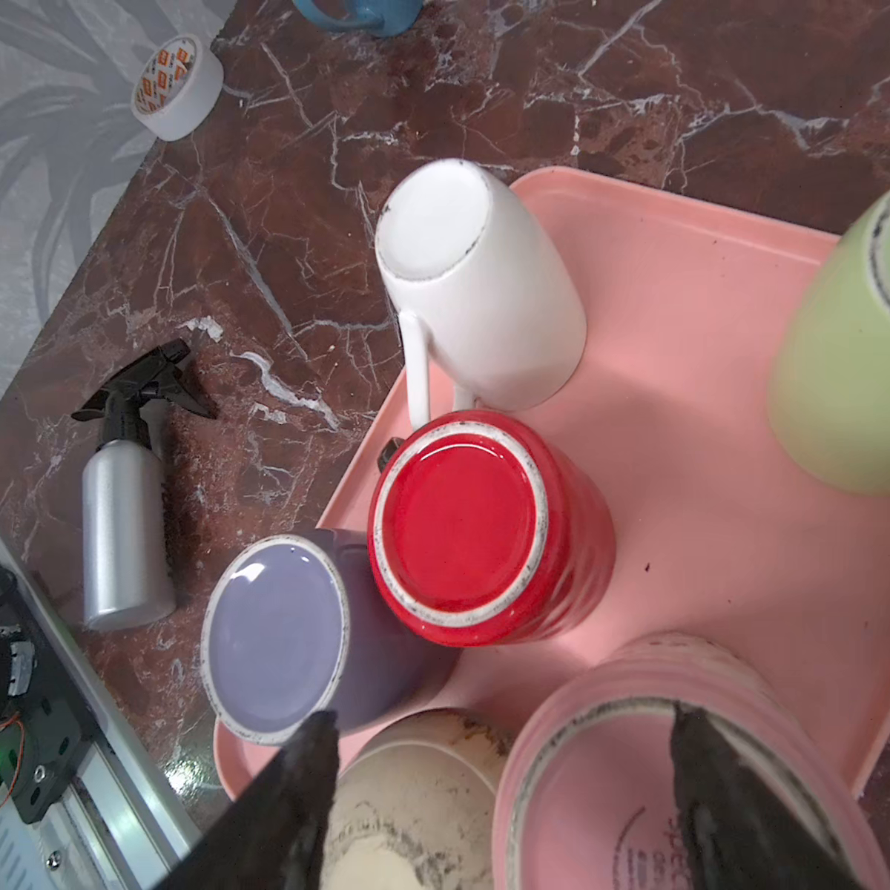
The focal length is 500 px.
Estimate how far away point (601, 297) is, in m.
0.278
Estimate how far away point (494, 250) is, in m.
0.192
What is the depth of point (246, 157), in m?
0.436
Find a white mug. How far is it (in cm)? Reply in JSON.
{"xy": [480, 285], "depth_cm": 19.6}
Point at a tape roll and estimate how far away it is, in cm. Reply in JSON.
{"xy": [183, 76], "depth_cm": 49.9}
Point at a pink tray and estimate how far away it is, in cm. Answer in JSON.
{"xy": [762, 561], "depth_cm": 21.9}
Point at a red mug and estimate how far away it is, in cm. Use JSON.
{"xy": [489, 521], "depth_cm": 18.0}
